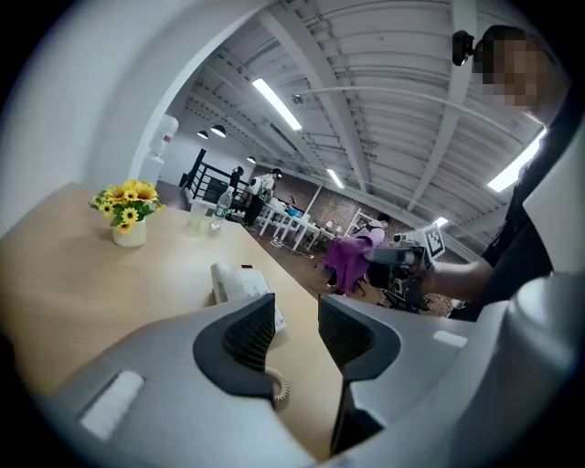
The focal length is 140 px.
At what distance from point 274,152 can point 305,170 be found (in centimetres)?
153.3

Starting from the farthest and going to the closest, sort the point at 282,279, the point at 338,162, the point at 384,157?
the point at 338,162
the point at 384,157
the point at 282,279

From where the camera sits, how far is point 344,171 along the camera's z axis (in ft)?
14.889

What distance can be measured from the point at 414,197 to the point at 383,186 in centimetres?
118.6

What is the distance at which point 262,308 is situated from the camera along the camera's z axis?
0.088m

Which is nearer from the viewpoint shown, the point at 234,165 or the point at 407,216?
the point at 407,216

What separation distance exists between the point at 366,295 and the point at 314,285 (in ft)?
5.481

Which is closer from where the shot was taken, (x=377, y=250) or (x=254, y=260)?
(x=377, y=250)

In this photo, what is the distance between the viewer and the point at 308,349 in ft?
0.998

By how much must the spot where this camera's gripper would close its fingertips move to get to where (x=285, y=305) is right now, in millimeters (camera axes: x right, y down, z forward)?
(-37, 213, 332)

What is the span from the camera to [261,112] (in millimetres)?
3152

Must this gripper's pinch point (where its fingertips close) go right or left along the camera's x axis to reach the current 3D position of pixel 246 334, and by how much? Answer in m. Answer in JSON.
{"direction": "left", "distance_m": 0.037}

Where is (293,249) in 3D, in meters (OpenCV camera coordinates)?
(-0.006, 0.562, 3.855)

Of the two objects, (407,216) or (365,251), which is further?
(407,216)

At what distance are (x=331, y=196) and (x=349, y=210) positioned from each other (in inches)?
37.19

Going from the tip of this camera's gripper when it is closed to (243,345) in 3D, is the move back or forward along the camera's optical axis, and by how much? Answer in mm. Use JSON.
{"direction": "back", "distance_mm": 44}

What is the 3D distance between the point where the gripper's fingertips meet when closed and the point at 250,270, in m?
0.334

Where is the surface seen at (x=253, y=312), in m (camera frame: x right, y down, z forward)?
(-0.026, 0.053, 0.078)

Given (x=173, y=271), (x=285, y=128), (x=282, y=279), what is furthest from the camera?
(x=285, y=128)

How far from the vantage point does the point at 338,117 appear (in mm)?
1930

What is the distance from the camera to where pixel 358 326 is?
65 millimetres

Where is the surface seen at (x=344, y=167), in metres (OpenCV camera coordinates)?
(1.755, -2.162, 4.444)

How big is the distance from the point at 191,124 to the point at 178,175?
6.764 feet

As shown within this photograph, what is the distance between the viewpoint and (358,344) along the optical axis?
0.062 meters

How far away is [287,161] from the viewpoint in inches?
221.62

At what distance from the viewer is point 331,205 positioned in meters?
5.324

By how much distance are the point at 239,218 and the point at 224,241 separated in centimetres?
303.3
